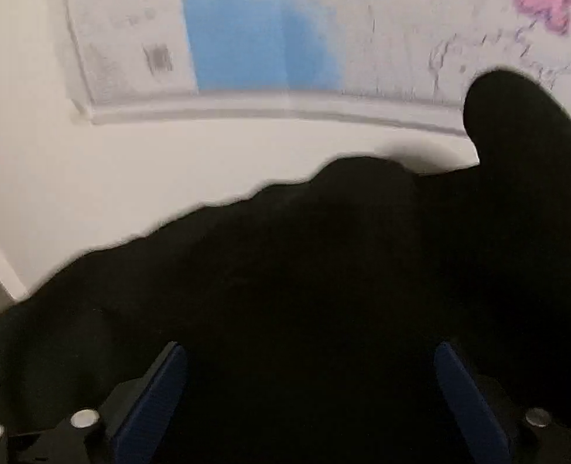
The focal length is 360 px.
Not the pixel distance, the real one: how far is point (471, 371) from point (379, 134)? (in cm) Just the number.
16.0

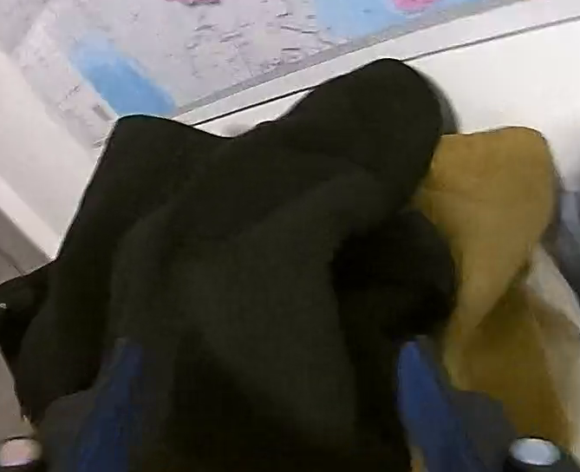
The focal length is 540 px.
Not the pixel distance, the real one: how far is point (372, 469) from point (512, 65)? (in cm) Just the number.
18.2

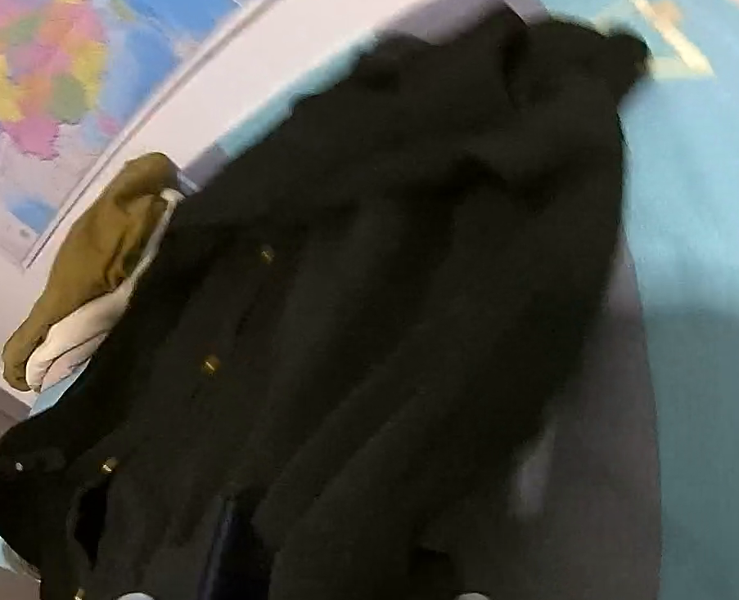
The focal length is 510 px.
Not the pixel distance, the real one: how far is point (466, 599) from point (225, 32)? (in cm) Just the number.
59.1

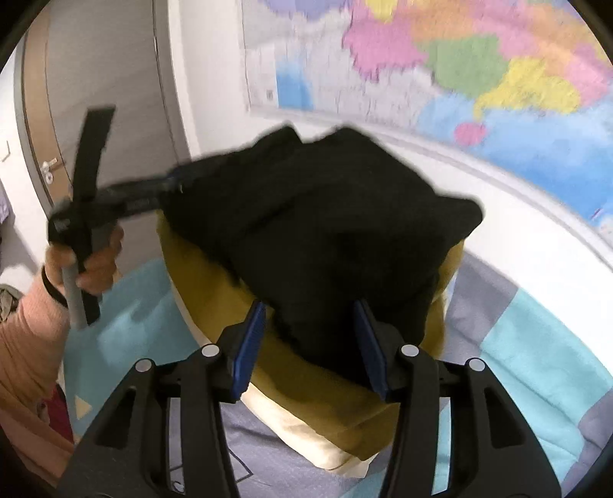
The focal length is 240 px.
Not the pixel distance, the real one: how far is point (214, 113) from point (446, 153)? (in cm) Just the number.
77.0

